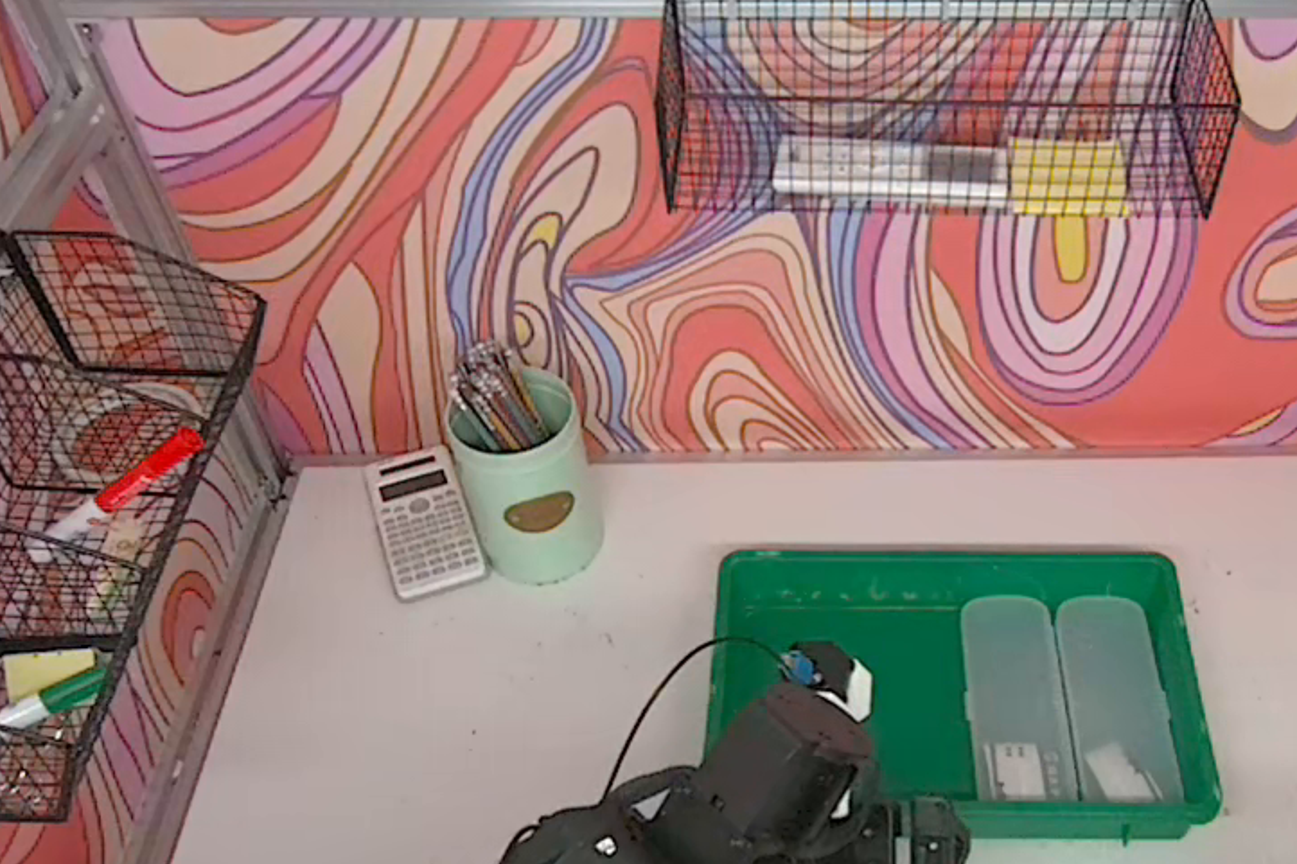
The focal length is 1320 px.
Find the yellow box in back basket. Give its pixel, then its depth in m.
(1093, 178), 0.938 m
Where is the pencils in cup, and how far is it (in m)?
(489, 388), 1.039 m
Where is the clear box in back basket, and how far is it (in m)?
(872, 173), 0.835 m
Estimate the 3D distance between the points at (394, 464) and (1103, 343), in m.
0.659
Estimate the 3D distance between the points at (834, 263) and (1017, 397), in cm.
22.4
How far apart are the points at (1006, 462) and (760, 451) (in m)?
0.237
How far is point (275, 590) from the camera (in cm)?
114.7
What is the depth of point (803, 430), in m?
1.247
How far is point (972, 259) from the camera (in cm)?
111.0
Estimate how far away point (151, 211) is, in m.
1.032
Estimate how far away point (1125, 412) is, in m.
1.232
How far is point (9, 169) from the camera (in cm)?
88.1
